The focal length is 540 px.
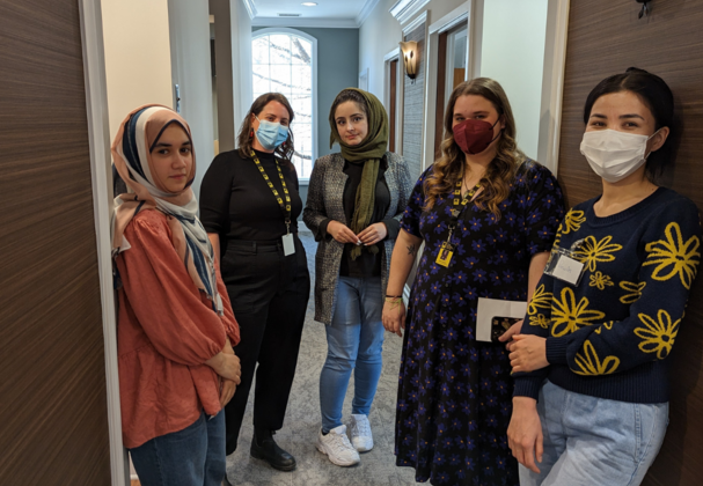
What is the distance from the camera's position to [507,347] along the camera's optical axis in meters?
1.45

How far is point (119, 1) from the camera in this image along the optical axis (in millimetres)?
1915

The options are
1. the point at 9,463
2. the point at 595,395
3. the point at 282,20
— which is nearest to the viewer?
the point at 9,463

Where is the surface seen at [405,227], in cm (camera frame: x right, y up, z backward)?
(18, 5, -181)

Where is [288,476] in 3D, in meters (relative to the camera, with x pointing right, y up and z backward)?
(-0.25, -0.94, -2.17)

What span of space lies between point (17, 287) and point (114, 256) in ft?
1.36

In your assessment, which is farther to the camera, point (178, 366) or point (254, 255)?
point (254, 255)

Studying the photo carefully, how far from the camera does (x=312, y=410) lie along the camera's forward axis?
2.70m

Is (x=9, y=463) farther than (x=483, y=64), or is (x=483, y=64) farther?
(x=483, y=64)

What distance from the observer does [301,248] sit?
2.12 metres

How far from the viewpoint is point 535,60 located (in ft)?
9.09

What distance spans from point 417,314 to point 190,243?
0.77 metres

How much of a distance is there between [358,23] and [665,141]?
6964 millimetres

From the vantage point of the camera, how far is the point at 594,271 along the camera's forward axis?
44.6 inches

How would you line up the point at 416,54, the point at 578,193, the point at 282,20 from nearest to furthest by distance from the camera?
the point at 578,193
the point at 416,54
the point at 282,20

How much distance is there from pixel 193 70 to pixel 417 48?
6.23ft

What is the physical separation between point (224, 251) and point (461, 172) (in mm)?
911

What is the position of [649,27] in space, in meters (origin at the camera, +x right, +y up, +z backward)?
(0.66, 0.48, -1.20)

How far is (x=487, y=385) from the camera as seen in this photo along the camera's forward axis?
1.59 metres

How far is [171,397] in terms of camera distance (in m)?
1.17

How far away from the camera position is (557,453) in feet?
4.19

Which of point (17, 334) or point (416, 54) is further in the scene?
point (416, 54)

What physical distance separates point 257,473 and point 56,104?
1.77 meters
